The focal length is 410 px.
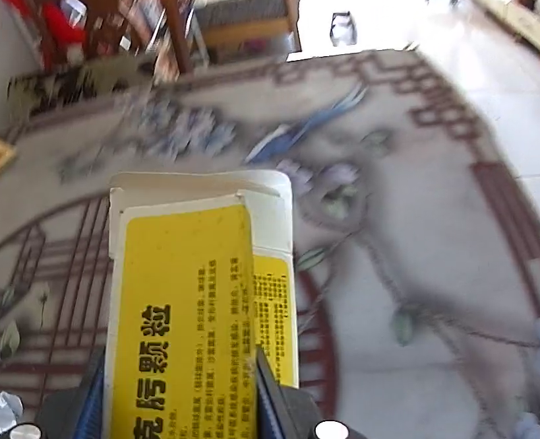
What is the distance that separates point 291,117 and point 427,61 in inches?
9.78

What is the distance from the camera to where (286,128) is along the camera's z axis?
471mm

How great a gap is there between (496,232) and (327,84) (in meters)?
0.296

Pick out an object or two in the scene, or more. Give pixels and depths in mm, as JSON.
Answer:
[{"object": "flattened yellow medicine box", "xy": [182, 269], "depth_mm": 106}]

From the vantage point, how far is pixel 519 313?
28.5cm

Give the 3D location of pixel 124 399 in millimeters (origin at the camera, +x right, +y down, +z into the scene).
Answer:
(-35, 46, 91)

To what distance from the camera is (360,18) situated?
2.475 metres

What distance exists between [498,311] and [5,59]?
1142mm

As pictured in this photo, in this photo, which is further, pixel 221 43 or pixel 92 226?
pixel 221 43

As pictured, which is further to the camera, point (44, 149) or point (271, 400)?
point (44, 149)

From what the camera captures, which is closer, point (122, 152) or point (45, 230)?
point (45, 230)

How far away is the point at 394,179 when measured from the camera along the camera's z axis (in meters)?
0.397

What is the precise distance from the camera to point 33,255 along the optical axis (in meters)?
0.389

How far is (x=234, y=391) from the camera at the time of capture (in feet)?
0.300

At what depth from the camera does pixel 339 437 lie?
0.075 metres

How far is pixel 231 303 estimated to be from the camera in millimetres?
101

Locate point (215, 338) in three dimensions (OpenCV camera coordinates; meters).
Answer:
(-0.013, 0.030, 0.097)

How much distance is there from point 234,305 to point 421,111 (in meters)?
0.445
